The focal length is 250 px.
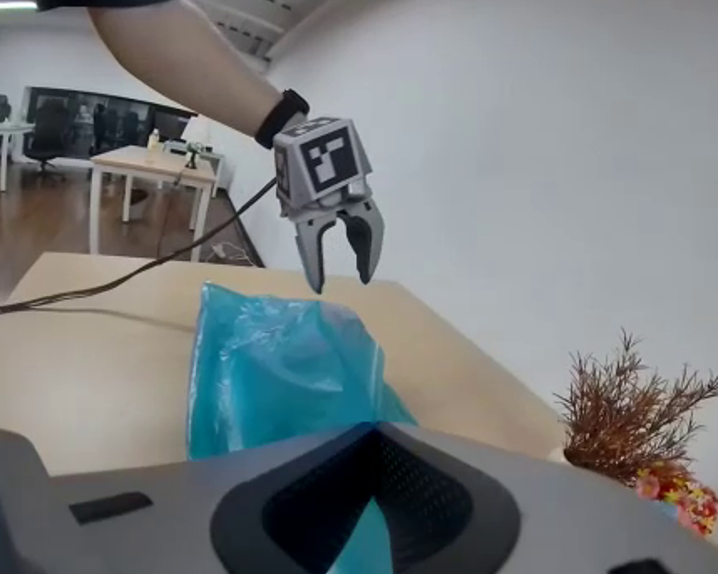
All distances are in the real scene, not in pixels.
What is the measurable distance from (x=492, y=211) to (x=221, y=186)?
468.9cm

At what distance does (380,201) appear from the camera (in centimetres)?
104.8

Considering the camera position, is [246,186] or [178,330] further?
[246,186]

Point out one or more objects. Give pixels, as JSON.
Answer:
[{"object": "blue bag", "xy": [271, 362]}]

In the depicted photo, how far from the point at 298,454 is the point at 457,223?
2.664 feet

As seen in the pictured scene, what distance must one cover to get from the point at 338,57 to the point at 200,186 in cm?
133.6

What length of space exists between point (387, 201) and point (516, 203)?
52.9 cm

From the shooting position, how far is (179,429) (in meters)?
0.214

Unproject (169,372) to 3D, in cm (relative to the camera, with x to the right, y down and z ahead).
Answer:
(-24.0, 10.6, 26.8)

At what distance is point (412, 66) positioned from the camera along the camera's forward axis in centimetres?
93.5

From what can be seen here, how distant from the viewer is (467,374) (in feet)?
1.717

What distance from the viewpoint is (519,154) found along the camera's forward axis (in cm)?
60.9

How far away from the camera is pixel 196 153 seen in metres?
1.661

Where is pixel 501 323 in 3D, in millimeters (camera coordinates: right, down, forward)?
(398, 103, 639)

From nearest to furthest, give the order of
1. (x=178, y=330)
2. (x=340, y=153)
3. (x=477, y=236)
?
(x=340, y=153) < (x=178, y=330) < (x=477, y=236)

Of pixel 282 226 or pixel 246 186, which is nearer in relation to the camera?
pixel 282 226

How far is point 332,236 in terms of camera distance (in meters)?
1.325

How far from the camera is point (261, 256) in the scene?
2.262 metres
